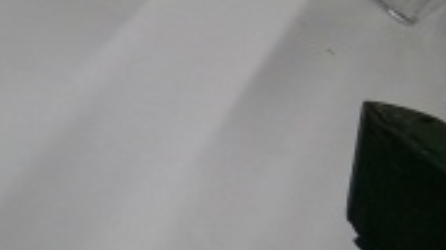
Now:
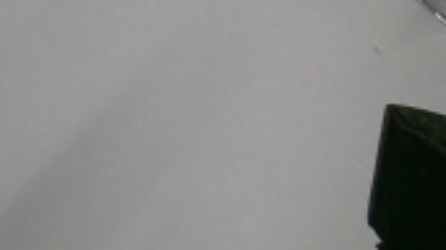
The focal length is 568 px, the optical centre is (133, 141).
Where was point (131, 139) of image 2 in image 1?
[86, 154]
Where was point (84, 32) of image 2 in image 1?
[37, 51]
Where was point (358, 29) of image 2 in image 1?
[311, 32]
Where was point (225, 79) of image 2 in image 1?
[178, 89]
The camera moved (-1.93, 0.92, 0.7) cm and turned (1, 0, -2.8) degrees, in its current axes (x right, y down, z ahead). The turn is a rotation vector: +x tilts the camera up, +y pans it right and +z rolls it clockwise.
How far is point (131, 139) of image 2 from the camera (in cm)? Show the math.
In image 1: (86, 154)
Lens distortion: small
With the camera's turn undone = (86, 154) rotated by (-1, 0, 2.8) degrees = (85, 162)
Parallax in x = 85 - 131 = -46 px
Pixels from centre = 85 - 133 = -48 px
Depth = (focal length * move right - pixels from centre * move ahead) / parallax = (568 * (-1.93) - (-48) * 0.7) / (-46) = (-1096.24 - (-33.6)) / (-46) = -1062.64 / (-46) = 23.1 cm
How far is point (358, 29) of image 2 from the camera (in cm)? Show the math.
In image 1: (311, 32)
Lens distortion: small
With the camera's turn undone = (311, 32) rotated by (-1, 0, 2.8) degrees = (315, 51)
Parallax in x = 315 - 358 = -43 px
Pixels from centre = 315 - 133 = 182 px
Depth = (focal length * move right - pixels from centre * move ahead) / parallax = (568 * (-1.93) - 182 * 0.7) / (-43) = (-1096.24 - 127.4) / (-43) = -1223.64 / (-43) = 28.5 cm
